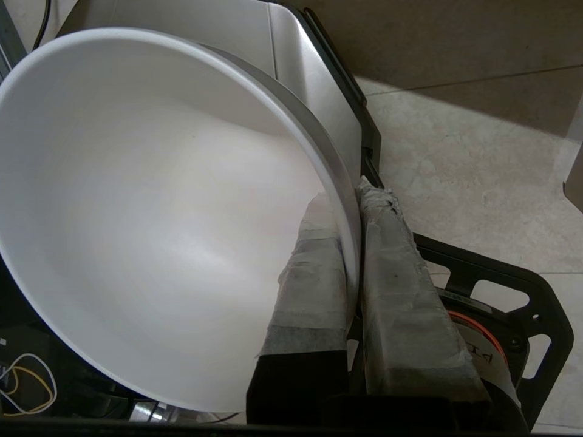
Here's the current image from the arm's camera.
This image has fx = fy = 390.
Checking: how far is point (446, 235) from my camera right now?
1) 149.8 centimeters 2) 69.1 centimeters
2) 69.1 centimeters
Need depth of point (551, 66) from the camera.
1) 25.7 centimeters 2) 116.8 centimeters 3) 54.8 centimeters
3) 54.8 centimeters
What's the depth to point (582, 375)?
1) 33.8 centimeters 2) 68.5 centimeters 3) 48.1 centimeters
2) 68.5 centimeters
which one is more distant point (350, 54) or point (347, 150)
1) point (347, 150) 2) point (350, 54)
2) point (350, 54)
